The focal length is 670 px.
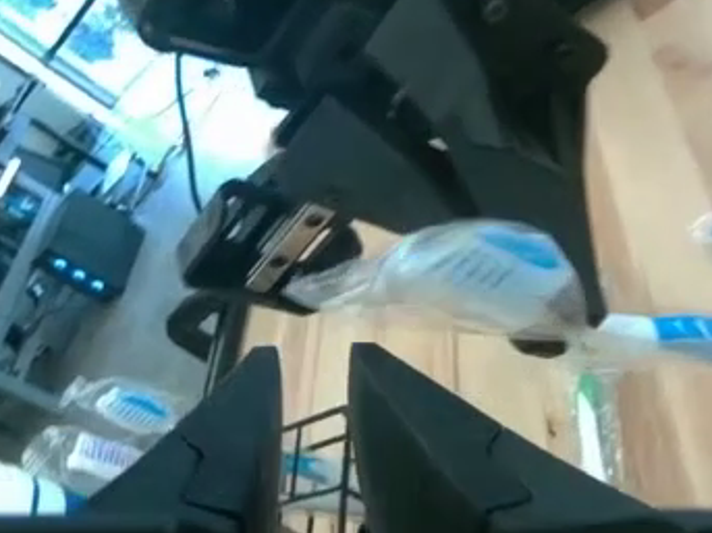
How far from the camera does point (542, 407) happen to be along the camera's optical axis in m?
0.371

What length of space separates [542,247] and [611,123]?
358mm

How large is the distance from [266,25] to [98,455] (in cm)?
19.4

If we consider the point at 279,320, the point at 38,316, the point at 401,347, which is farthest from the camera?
the point at 38,316

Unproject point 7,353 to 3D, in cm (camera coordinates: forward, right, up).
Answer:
(343.4, -188.8, -47.7)

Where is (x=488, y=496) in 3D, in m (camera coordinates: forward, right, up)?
(0.063, 0.012, -0.021)

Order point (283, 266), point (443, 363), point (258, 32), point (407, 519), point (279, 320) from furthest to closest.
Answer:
point (279, 320)
point (443, 363)
point (283, 266)
point (258, 32)
point (407, 519)

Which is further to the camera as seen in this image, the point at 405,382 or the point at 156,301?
the point at 156,301

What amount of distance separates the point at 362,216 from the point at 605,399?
228mm

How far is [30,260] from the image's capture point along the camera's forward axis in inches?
134.98

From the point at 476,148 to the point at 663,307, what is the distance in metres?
0.245

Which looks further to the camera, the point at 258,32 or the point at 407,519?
the point at 258,32

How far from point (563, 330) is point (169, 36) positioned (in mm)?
112

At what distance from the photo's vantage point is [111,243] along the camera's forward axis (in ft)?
11.691

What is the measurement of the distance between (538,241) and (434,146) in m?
0.065

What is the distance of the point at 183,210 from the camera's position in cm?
345.2

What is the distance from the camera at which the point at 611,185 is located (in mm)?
415

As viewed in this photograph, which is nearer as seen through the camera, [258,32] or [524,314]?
[524,314]

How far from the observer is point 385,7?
174mm

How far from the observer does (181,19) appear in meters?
0.158

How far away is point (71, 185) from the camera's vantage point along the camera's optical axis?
3.904 metres

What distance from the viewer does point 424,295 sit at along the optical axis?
111 millimetres

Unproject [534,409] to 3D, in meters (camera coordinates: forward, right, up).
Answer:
(0.373, 0.092, -0.075)
